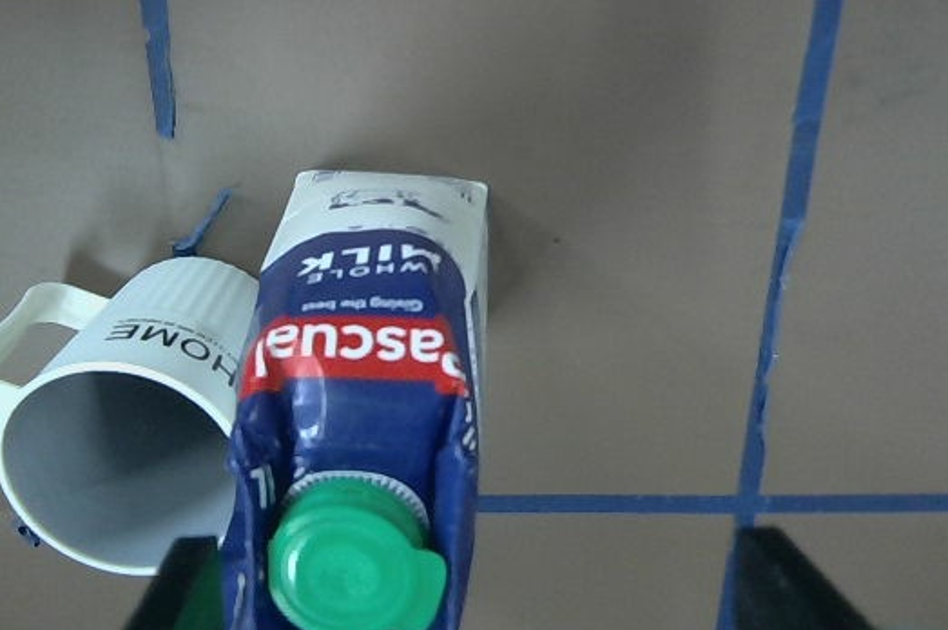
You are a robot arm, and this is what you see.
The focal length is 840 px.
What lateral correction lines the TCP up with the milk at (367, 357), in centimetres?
left by 2.1 centimetres
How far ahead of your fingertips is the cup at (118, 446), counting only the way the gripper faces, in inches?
6.5 inches
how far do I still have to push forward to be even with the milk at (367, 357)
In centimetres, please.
1.6 centimetres
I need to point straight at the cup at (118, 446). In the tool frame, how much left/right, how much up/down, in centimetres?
left by 12.7 centimetres / down by 3.5 centimetres
